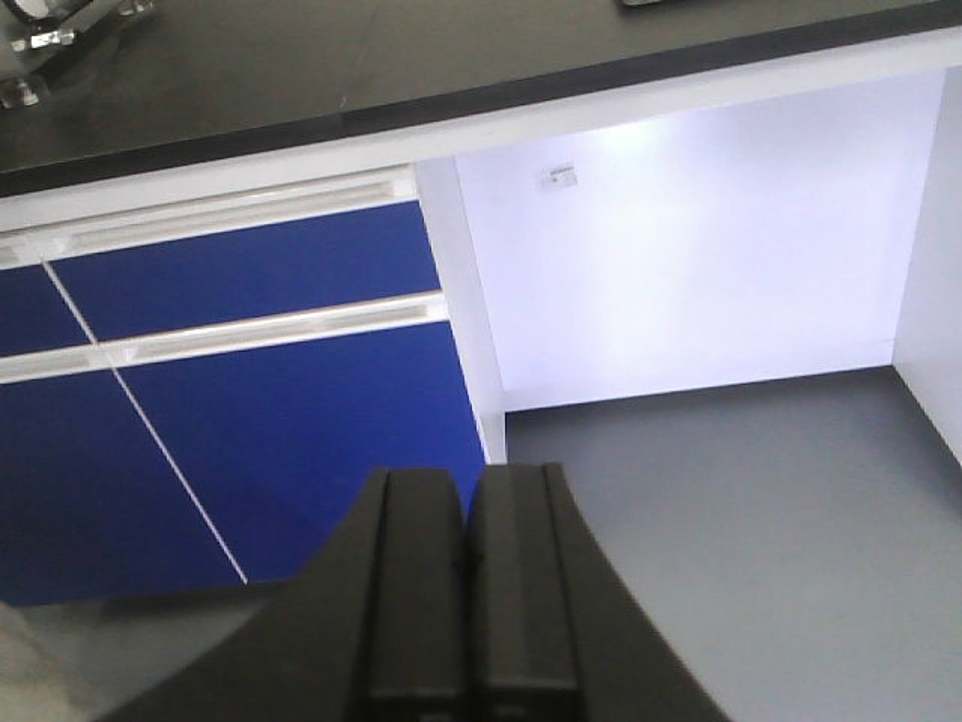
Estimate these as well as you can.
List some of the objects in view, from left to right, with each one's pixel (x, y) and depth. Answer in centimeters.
- blue drawer cabinet: [33, 316], 82.0 cm
- blue drawer cabinet: [90, 506], 102.0 cm
- blue drawer cabinet: [278, 442], 93.8 cm
- blue drawer cabinet: [344, 257], 76.6 cm
- white electrical outlet: [562, 176], 108.0 cm

